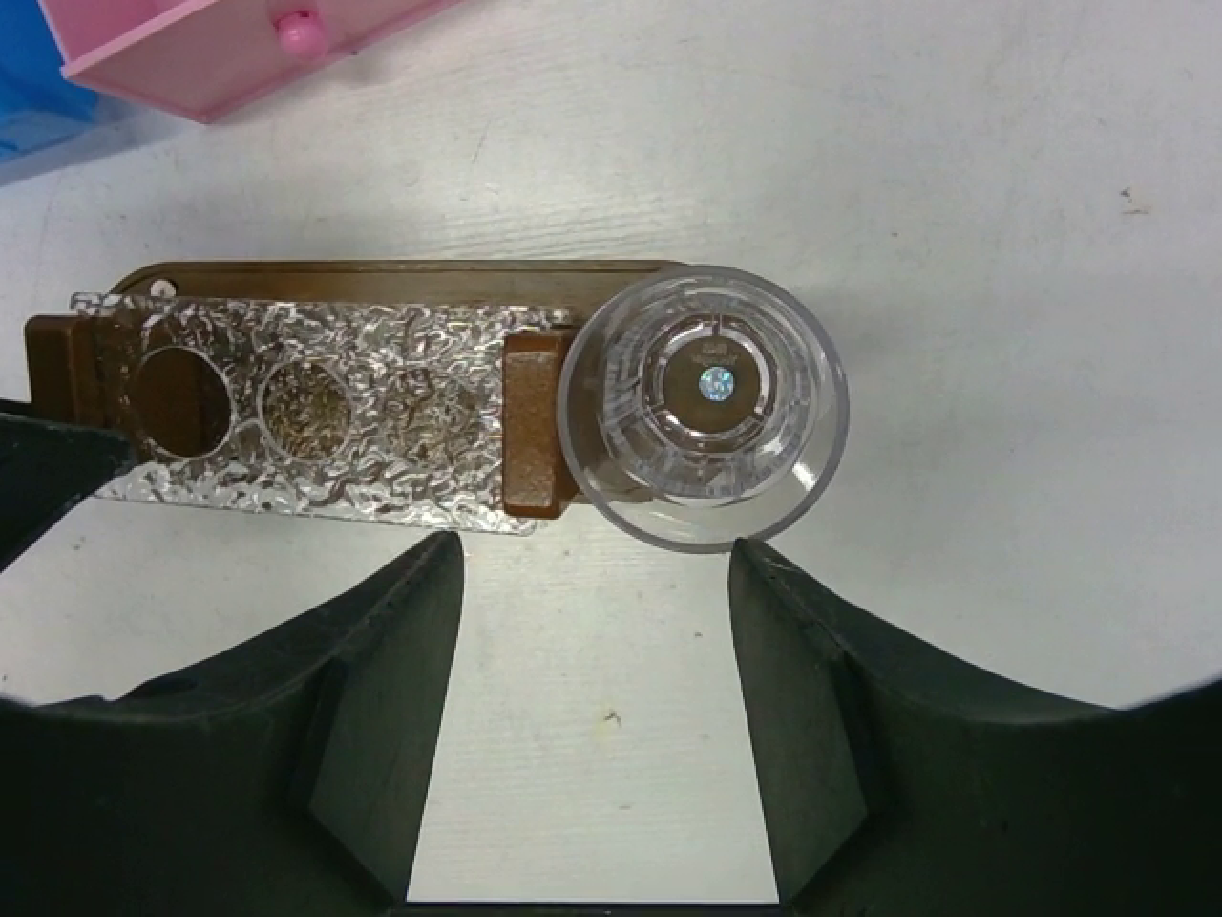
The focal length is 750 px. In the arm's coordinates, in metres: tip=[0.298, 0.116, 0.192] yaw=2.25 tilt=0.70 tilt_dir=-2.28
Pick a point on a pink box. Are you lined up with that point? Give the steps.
Pink box: pixel (197, 58)
Spot straight below the gripper: (654, 438)
Gap right in the picture: about -0.176 m
Gap up in the picture: about 0.143 m
Picture right, in the arm's axes = (cos(yaw), sin(yaw)) = (cos(2.25), sin(2.25)) = (-0.628, 0.778)
Picture up, in the arm's axes = (-sin(yaw), cos(yaw)) = (-0.778, -0.628)
Move = gap right * picture right + gap up * picture up = -0.176 * (-0.628, 0.778) + 0.143 * (-0.778, -0.628) = (-0.001, -0.227) m
Target = tip + move = (0.298, 0.116) + (-0.001, -0.227) = (0.297, -0.111) m
Length of the move = sqrt((-0.001)^2 + (-0.227)^2) = 0.227 m
Lined up (within 0.02 m)? 0.227 >= 0.02, so no
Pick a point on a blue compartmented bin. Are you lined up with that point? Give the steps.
Blue compartmented bin: pixel (44, 109)
Spot straight below the gripper: (654, 438)
Gap right in the picture: about -0.245 m
Gap up in the picture: about 0.127 m
Picture right, in the arm's axes = (cos(yaw), sin(yaw)) = (cos(2.25), sin(2.25)) = (-0.628, 0.778)
Picture up, in the arm's axes = (-sin(yaw), cos(yaw)) = (-0.778, -0.628)
Move = gap right * picture right + gap up * picture up = -0.245 * (-0.628, 0.778) + 0.127 * (-0.778, -0.628) = (0.055, -0.270) m
Target = tip + move = (0.298, 0.116) + (0.055, -0.270) = (0.353, -0.154) m
Length of the move = sqrt(0.055^2 + (-0.270)^2) = 0.276 m
Lined up (within 0.02 m)? 0.276 >= 0.02, so no
